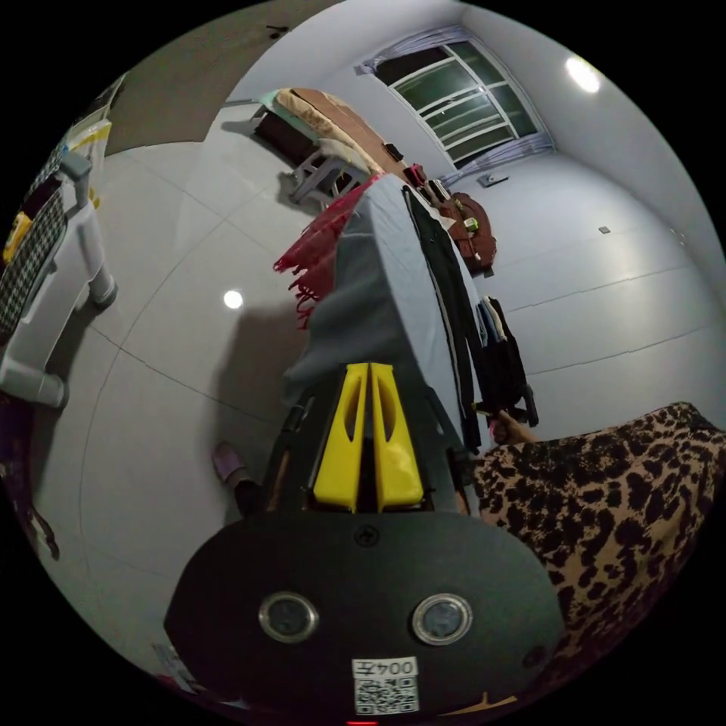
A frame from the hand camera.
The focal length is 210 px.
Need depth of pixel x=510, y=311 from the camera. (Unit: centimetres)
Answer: 153.3cm.
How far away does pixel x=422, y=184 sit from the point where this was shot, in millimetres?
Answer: 2060mm.
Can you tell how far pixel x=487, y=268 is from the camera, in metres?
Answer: 1.814m.
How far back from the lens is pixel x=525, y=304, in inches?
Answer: 56.9in.
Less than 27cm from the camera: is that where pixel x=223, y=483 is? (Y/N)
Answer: N.
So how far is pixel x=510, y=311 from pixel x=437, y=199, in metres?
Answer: 1.932m.
